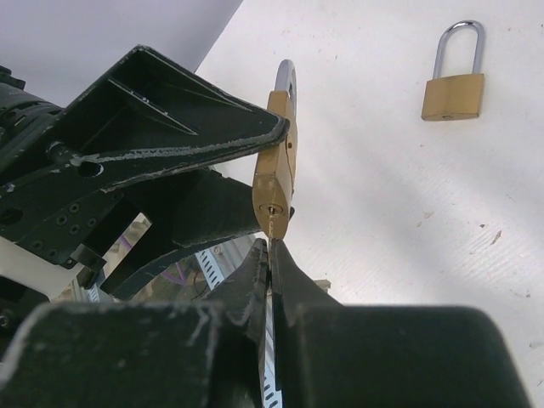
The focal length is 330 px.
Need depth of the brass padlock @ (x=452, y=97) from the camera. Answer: 35.5 centimeters or so.
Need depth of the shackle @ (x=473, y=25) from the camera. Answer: 36.7 centimeters or so.
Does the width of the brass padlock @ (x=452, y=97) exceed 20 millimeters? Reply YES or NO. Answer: YES
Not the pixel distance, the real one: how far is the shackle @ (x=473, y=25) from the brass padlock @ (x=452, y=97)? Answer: Best guess: 9.2 centimeters.
